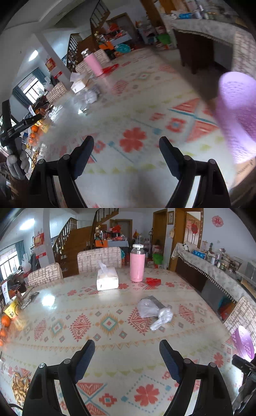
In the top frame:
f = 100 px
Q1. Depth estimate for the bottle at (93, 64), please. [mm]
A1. 496 millimeters

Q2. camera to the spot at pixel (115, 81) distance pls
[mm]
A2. 392 millimeters

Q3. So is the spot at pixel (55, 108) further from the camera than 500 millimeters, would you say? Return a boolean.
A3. true

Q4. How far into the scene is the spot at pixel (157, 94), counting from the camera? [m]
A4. 0.230 meters

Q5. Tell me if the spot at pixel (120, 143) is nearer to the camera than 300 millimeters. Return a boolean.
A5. true

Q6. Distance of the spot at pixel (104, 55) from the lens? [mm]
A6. 891 millimeters

